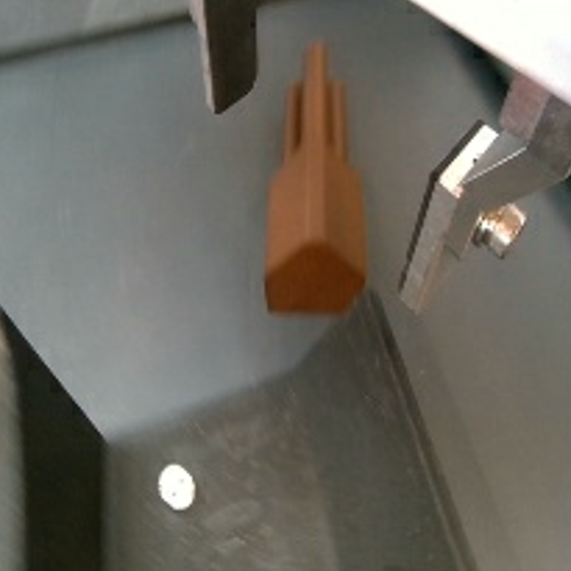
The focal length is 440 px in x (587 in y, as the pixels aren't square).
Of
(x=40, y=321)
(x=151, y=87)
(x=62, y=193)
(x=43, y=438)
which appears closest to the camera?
(x=43, y=438)

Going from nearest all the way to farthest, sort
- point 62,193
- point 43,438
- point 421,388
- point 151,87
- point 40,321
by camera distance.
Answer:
point 43,438
point 421,388
point 40,321
point 62,193
point 151,87

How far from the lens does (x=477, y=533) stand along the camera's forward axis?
144mm

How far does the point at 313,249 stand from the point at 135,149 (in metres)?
0.128

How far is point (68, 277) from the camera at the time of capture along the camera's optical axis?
7.78 inches

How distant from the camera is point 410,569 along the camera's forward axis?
0.117m

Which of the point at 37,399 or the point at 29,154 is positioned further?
the point at 29,154

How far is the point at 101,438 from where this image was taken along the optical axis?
0.503ft

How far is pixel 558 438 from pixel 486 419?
25 millimetres

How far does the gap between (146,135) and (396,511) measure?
0.628 feet

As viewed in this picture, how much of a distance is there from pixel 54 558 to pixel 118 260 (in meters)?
0.112

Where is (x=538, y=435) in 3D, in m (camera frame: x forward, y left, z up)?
(0.157, -0.091, -0.041)

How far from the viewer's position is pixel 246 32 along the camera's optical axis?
0.140 meters

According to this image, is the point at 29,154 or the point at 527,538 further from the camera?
the point at 29,154

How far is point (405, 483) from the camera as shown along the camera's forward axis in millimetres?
122

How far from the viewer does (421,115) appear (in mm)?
235

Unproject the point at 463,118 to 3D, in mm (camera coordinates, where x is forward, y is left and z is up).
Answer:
(233, -97, 68)

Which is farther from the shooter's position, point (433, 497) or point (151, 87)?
point (151, 87)

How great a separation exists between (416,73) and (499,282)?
11.4 centimetres

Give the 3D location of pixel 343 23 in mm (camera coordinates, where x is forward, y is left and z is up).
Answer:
(276, -38, 127)

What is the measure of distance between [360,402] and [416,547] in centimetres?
3.4

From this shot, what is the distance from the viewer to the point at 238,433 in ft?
0.512

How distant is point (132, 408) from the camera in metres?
0.169
